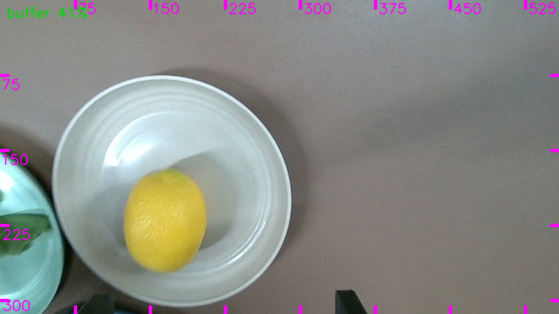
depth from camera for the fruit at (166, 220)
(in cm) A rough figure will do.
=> 27
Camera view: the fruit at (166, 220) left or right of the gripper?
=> left
